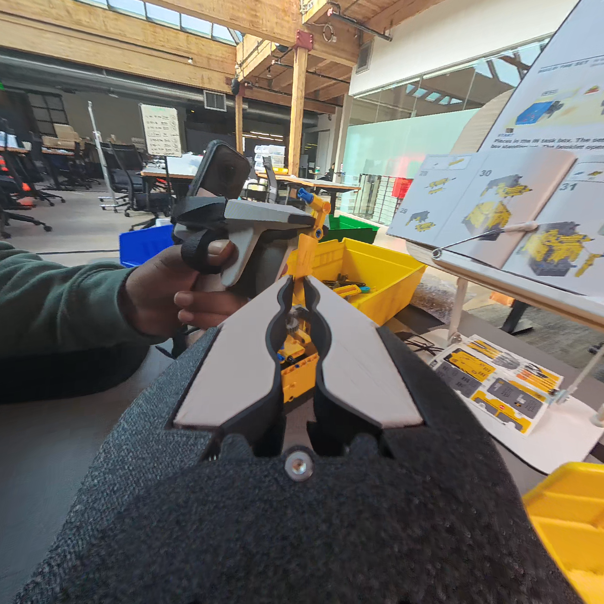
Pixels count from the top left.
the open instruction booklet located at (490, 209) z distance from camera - 28.9cm.
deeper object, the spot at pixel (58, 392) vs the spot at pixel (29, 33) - The spot at pixel (29, 33).
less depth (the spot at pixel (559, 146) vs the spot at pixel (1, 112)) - The spot at pixel (559, 146).
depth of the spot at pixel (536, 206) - 26.5cm.
